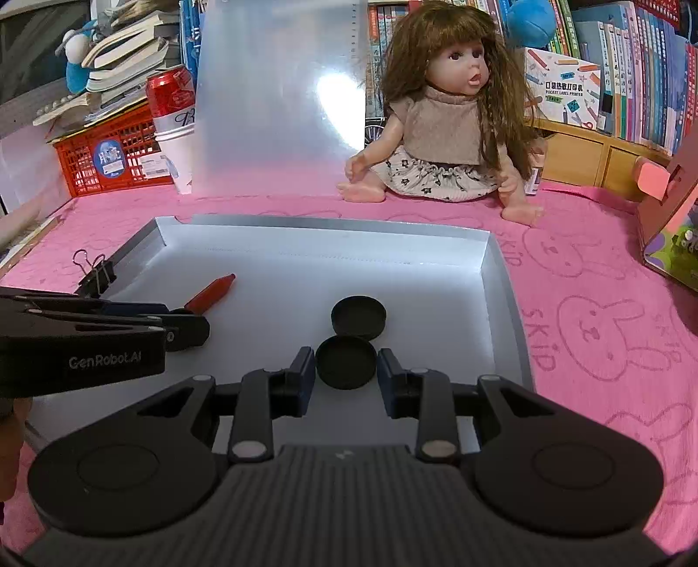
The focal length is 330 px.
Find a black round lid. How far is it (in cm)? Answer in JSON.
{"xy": [345, 361], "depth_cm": 15.6}
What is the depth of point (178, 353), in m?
0.18
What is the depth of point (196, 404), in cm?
7.1
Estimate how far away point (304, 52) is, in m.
0.33
